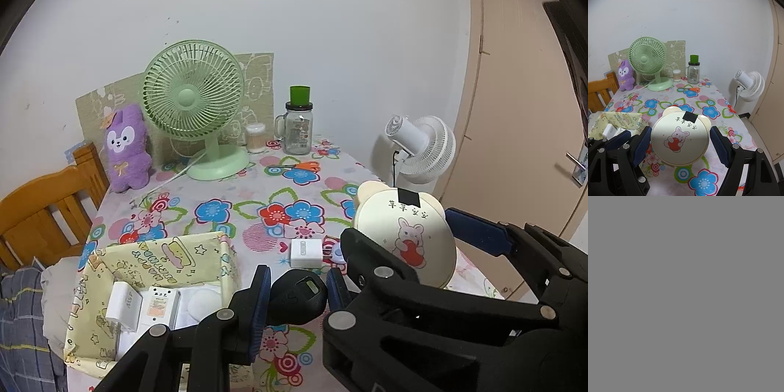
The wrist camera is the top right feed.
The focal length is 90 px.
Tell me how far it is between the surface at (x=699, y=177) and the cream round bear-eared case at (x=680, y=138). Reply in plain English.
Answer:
About 0.190 m.
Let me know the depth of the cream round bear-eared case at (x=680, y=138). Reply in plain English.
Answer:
Estimated at 0.103 m.
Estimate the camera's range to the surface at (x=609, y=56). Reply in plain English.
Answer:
Its depth is about 0.468 m.
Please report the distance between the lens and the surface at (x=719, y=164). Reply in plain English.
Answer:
Maybe 0.212 m.
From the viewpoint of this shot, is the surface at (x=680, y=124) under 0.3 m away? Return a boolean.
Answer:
True
